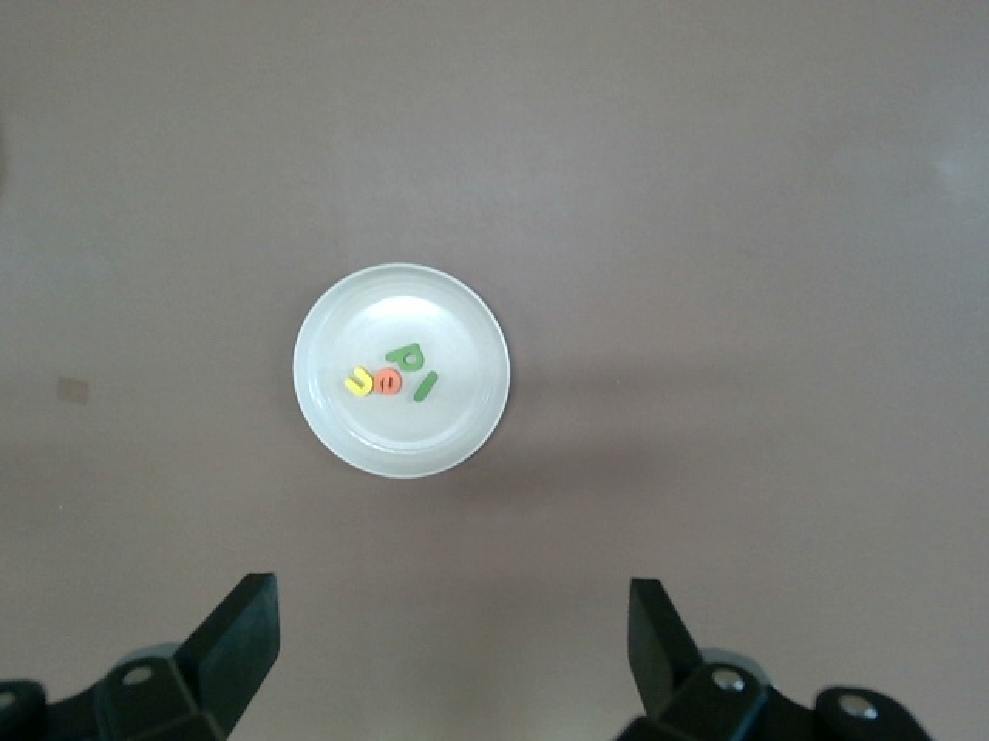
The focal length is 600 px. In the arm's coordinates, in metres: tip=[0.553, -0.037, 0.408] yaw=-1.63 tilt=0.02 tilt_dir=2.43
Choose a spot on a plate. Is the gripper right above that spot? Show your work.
Plate: pixel (399, 369)
Spot straight below the gripper: (488, 379)
Offset right in the image ≈ -0.084 m
Offset up in the image ≈ 0.010 m
Image right, in the arm's axes = (cos(yaw), sin(yaw)) = (cos(-1.63), sin(-1.63)) = (-0.059, -0.998)
Image up, in the arm's axes = (-sin(yaw), cos(yaw)) = (0.998, -0.059)
Move = offset right · image right + offset up · image up = -0.084 · (-0.059, -0.998) + 0.010 · (0.998, -0.059) = (0.015, 0.083) m
New position = tip + move = (0.553, -0.037) + (0.015, 0.083) = (0.568, 0.046) m
Length of the move = √(0.015² + 0.083²) = 0.084 m
Lined up (within 0.02 m)? 0.084 ≥ 0.02, so no
